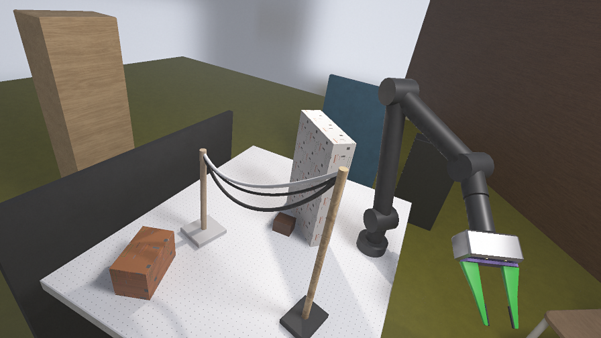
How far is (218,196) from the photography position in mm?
912

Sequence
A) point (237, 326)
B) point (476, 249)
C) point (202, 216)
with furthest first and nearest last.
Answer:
point (202, 216) > point (237, 326) > point (476, 249)

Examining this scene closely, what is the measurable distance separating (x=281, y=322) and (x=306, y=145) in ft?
1.320

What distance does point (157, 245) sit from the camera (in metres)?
0.620

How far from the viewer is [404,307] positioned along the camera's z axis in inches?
69.59

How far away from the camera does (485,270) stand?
213.5cm

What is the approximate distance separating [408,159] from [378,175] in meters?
1.648

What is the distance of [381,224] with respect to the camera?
737mm

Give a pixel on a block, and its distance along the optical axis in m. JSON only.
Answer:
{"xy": [284, 224], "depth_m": 0.793}

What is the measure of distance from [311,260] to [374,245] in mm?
169

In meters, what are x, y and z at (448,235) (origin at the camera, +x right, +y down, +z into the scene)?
(1.181, 0.527, 2.419)

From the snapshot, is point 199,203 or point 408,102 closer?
point 408,102

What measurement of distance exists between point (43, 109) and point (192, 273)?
47.61 inches

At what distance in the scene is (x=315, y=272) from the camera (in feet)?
1.735

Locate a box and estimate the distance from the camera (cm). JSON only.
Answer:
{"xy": [143, 263], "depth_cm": 57.7}

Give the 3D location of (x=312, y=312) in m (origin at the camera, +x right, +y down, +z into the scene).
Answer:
(0.024, 0.290, 0.610)

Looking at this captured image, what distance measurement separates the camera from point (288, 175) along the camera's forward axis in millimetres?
1074

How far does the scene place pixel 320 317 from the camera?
1.982 ft
